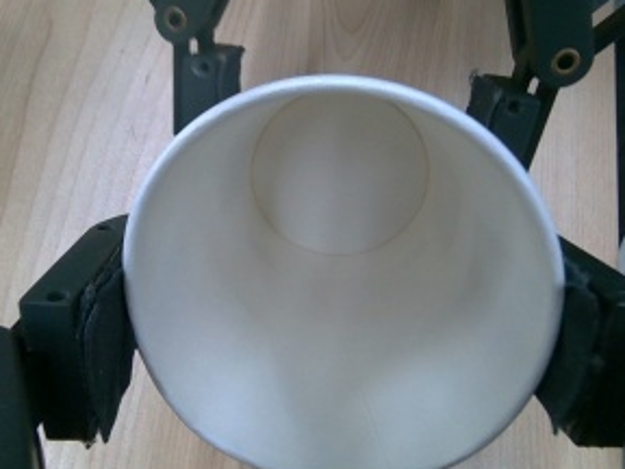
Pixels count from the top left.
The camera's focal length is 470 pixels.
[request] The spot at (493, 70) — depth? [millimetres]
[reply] 225 mm.
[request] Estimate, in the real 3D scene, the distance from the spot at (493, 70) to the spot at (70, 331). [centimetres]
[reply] 21.8 cm.
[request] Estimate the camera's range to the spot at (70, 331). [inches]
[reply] 2.5 in.
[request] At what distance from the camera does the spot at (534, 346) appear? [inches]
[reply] 3.1 in.
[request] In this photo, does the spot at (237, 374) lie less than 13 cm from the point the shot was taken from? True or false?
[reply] True.
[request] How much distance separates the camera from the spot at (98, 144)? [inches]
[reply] 7.2 in.
